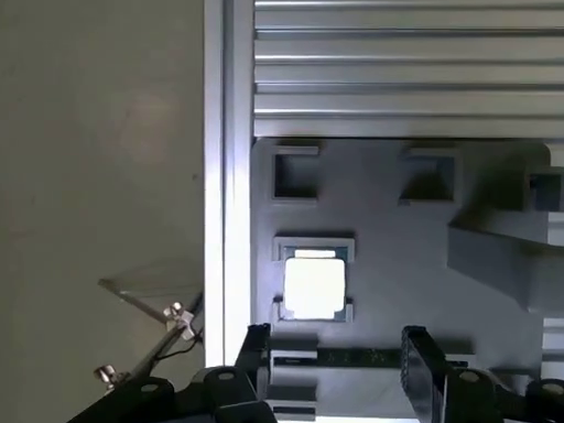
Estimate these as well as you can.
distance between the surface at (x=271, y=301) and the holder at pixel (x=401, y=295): 95 mm
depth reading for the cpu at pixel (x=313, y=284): 302 mm
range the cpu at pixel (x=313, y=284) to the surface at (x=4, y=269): 1184 mm
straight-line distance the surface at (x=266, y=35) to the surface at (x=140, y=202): 921 mm
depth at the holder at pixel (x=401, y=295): 314 mm
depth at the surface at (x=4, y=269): 1187 mm
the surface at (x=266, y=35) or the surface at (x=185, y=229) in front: The surface at (x=266, y=35)
